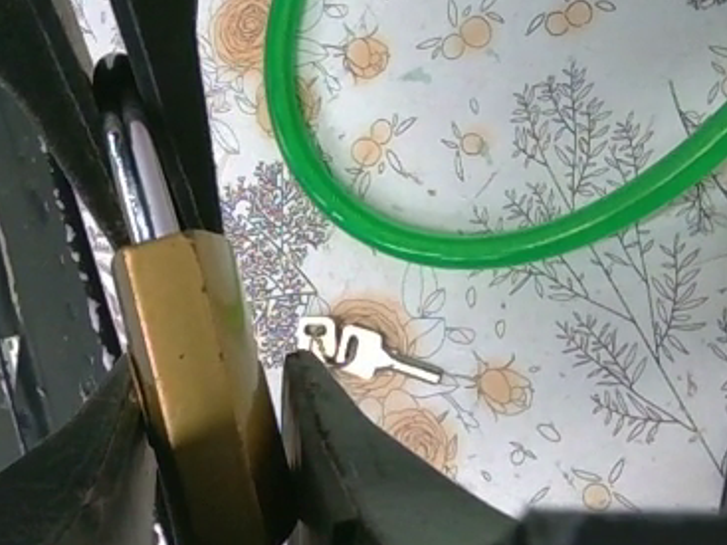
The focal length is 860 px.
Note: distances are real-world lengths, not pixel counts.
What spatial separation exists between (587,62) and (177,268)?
9.82 inches

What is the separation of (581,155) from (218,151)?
0.15 metres

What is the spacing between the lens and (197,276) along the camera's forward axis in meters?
0.10

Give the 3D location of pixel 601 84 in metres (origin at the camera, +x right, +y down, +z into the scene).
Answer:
(0.082, -0.066, 0.316)

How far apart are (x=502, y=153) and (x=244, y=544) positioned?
24.6 centimetres

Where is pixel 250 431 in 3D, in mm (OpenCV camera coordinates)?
(-14, 19, 104)

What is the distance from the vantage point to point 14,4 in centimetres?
9.2

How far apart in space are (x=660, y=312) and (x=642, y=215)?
38 mm

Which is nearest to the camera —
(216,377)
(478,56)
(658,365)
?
(216,377)

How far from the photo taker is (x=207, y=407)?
101mm

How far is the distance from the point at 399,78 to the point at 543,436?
0.15 meters

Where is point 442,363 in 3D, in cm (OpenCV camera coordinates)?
(2.8, 3.4, 32.8)

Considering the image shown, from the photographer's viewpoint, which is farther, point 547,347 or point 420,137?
point 420,137

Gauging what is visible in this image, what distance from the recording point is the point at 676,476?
0.30 m

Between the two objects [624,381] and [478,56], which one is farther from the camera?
[478,56]

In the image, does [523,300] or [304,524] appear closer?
[304,524]

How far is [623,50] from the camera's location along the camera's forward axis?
0.31 meters

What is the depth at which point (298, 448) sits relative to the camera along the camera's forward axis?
0.11 metres

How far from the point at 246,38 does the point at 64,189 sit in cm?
11.7

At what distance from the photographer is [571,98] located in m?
0.32

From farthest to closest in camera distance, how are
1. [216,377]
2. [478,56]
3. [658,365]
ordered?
[478,56], [658,365], [216,377]

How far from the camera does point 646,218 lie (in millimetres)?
307

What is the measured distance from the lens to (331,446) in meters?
0.10
